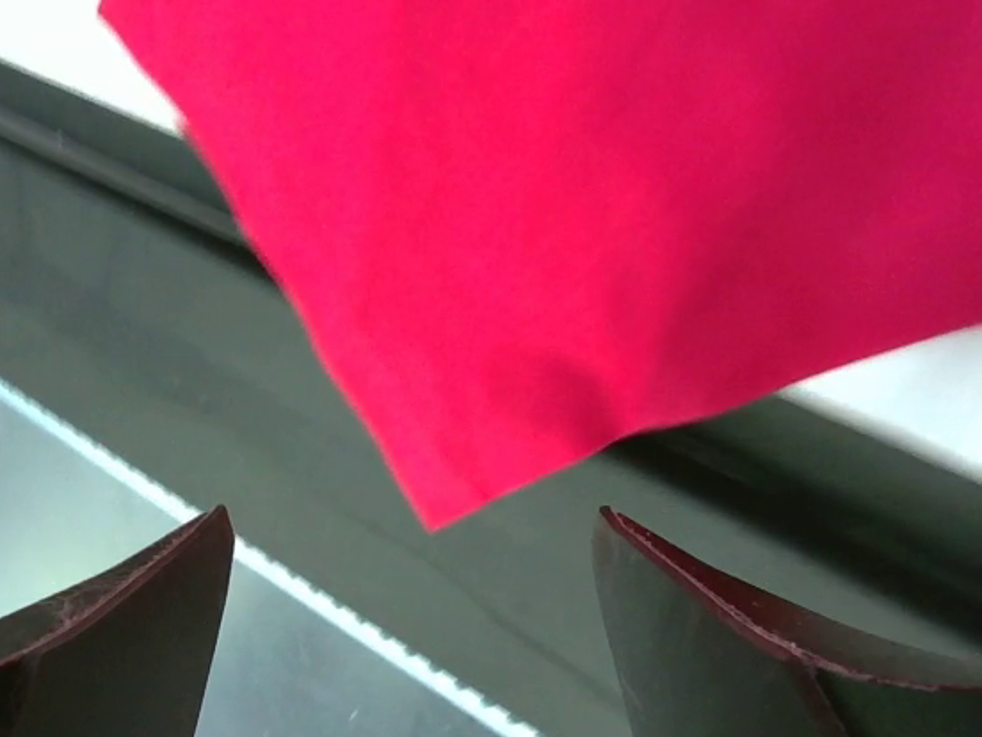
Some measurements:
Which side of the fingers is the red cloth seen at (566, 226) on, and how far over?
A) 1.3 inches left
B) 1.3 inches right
B
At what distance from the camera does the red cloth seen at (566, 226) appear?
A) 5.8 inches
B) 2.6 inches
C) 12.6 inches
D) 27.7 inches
A
